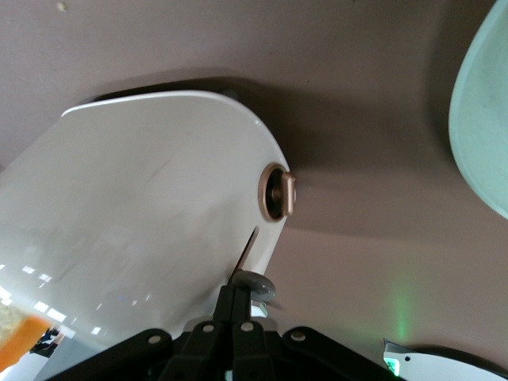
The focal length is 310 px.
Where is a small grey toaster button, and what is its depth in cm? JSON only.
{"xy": [254, 288], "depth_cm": 15.4}
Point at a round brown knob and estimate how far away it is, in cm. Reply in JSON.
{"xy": [279, 193], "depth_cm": 19.9}
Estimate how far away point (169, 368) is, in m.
0.080
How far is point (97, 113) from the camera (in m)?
0.225
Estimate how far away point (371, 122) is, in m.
0.185
